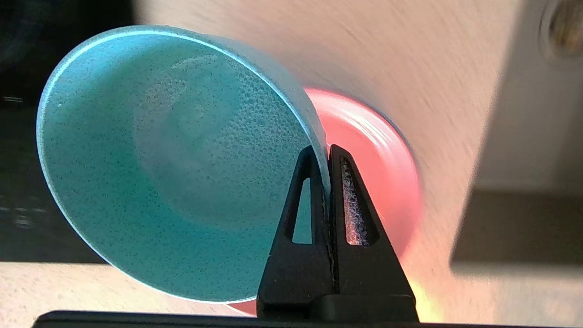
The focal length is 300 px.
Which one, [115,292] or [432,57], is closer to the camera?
[432,57]

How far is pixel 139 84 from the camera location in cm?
14.6

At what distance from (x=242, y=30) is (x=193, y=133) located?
0.286 feet

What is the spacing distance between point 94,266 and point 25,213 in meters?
0.075

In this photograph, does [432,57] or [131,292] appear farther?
[131,292]

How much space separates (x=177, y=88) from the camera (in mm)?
155

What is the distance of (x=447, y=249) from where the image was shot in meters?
0.279

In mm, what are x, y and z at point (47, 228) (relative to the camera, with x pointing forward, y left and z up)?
(260, 218, -54)

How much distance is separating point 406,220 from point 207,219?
0.163 meters

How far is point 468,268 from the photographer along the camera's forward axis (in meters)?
0.290

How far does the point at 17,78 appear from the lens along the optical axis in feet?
0.709

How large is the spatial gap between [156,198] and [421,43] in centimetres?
21.1

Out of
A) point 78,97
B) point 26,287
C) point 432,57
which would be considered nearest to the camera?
point 78,97

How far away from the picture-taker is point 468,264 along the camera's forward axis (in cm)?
29.0

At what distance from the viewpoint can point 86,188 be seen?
0.144 m

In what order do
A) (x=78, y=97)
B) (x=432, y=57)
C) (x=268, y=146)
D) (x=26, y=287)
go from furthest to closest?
1. (x=26, y=287)
2. (x=432, y=57)
3. (x=268, y=146)
4. (x=78, y=97)

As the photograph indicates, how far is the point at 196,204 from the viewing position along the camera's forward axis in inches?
6.99

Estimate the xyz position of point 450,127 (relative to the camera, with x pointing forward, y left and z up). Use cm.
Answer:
(24.1, -12.8, 3.3)

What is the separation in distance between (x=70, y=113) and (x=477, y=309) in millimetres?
383

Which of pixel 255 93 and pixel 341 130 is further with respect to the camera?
pixel 341 130

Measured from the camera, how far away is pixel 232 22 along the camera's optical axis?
20.3cm

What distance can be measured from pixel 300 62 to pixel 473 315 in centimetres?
31.2

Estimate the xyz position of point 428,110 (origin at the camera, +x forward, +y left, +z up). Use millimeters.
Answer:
(235, -108, 45)
